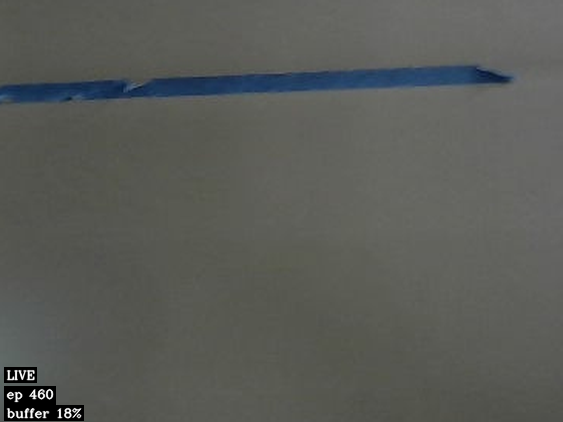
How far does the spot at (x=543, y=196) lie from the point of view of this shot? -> Depth: 357 millimetres.
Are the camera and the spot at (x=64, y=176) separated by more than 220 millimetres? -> yes
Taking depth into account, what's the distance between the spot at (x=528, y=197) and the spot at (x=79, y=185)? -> My estimate is 230 millimetres.
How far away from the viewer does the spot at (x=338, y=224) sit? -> Its depth is about 366 millimetres.
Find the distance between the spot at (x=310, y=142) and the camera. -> About 363 millimetres from the camera.
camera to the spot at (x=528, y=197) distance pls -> 358 millimetres or so.
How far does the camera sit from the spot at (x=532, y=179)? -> It's about 357 millimetres away.
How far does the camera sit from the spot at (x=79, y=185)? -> 373 millimetres.
